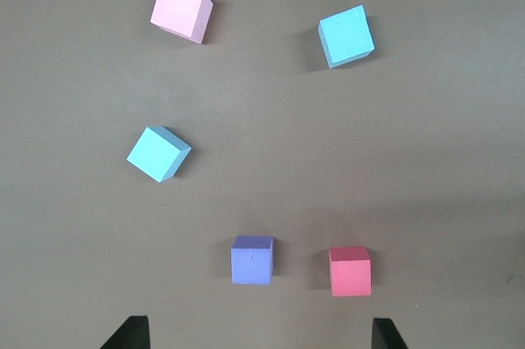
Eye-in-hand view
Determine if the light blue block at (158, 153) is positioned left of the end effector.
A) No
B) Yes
B
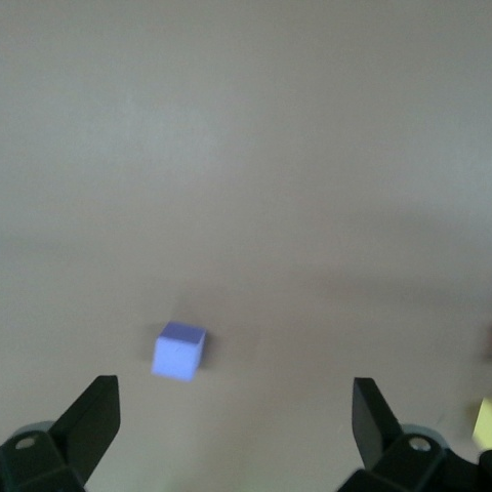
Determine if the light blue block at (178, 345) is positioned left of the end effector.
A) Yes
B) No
A
